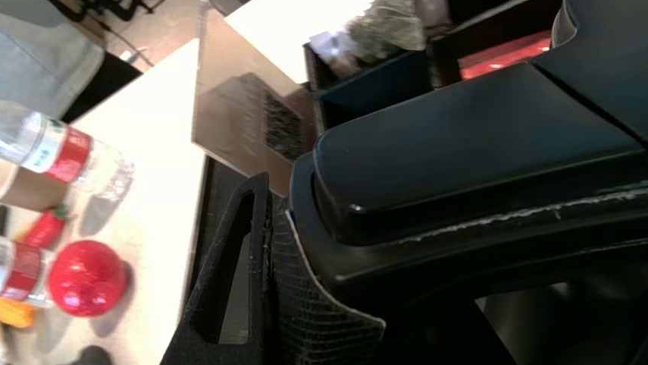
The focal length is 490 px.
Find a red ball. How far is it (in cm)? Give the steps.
Position in the image: (89, 278)
Endpoints: (72, 315), (103, 244)
Apparent span = √((103 − 72)² + (315 − 244)²) = 77 px
Actual span ≈ 7.7 cm
Depth = focal length × actual span / apparent span = 490 × 7.7 / 77 = 49.0 cm
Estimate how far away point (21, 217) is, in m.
0.757
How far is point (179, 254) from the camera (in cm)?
50.1
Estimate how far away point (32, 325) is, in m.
0.632
